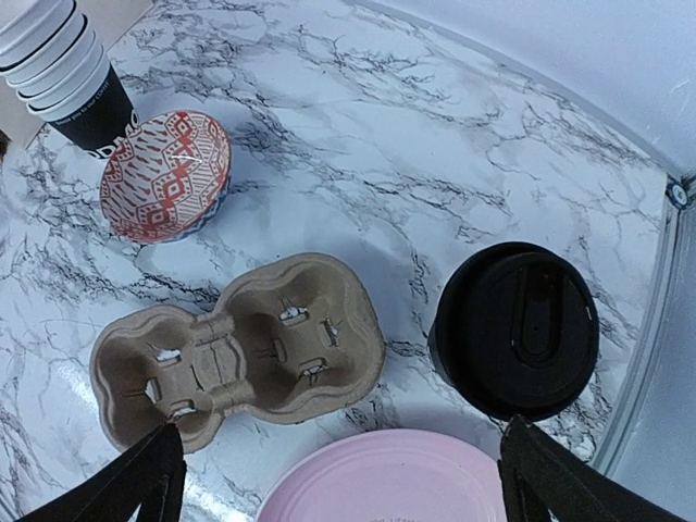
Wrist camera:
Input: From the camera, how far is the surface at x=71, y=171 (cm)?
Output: Around 33.6 centimetres.
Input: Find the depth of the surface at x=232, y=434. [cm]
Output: Around 25.4 centimetres.
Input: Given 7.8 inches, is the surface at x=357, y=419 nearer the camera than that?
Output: No.
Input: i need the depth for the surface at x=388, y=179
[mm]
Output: Around 315 millimetres.
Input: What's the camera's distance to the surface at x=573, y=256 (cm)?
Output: Around 28.9 centimetres.
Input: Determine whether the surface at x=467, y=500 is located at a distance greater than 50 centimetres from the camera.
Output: No.
